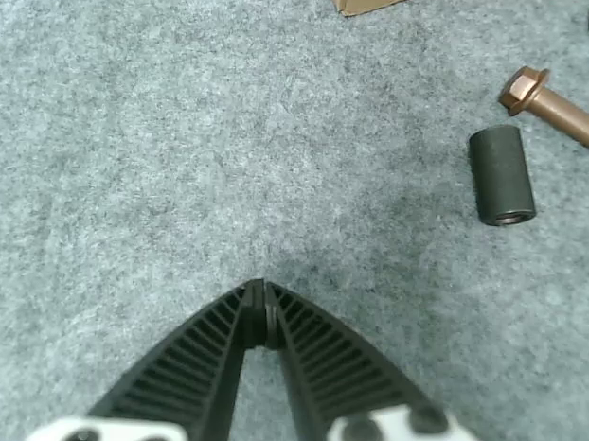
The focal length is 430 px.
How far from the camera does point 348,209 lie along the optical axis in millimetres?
166

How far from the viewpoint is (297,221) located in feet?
0.540

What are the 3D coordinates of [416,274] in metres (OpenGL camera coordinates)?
(0.045, -0.020, -0.159)

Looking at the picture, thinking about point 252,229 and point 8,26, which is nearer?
point 252,229

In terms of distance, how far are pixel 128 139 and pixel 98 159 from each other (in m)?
0.014

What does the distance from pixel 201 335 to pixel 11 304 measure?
0.097m

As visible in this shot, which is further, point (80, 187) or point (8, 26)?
point (8, 26)

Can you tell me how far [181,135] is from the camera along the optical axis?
174mm

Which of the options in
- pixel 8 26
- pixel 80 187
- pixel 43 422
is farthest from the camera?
pixel 8 26

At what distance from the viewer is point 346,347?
0.099 meters

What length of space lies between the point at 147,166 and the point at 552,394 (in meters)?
0.170

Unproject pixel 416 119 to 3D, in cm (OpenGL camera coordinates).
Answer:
(5.0, 4.2, -17.7)

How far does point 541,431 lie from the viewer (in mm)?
146

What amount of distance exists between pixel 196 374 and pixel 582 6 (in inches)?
8.93

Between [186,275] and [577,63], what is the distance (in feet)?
0.614

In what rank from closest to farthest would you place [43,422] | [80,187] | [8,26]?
[43,422] < [80,187] < [8,26]

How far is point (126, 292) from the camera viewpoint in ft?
0.512

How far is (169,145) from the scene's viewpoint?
0.173 m

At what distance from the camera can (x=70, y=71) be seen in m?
0.181

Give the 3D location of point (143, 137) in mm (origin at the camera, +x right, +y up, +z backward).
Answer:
(-61, 34, -174)

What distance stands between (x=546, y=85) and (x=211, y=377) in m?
0.179

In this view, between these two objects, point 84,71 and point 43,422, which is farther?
point 84,71

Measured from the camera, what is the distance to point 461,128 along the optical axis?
0.176 m
